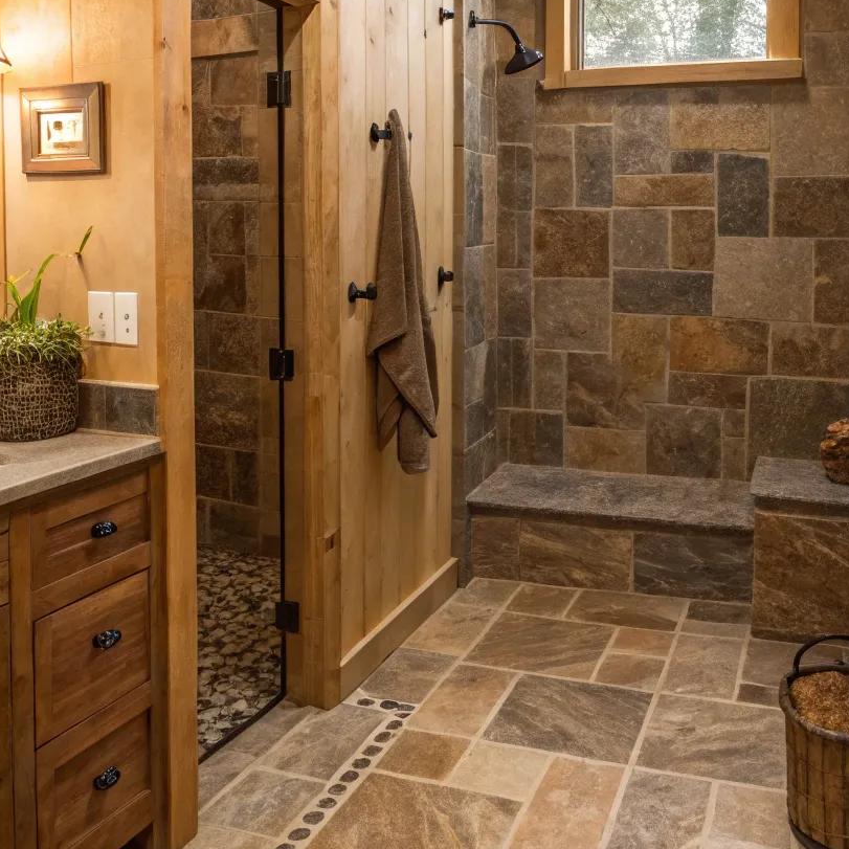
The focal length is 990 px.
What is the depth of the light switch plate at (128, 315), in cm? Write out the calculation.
Edge pixels: (126, 292), (126, 346)
Physical size ≈ 12.2 cm
Size in the image = 346 - 292 = 54 px
Depth = focal length * physical size / size in the image = 990 * 12.2 / 54 = 223.7 cm
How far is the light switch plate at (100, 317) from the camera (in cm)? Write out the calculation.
Edge pixels: (100, 291), (101, 343)
Physical size ≈ 11.8 cm
Size in the image = sqrt((101 - 100)^2 + (343 - 291)^2) = 52 px
Depth = focal length * physical size / size in the image = 990 * 11.8 / 52 = 224.7 cm
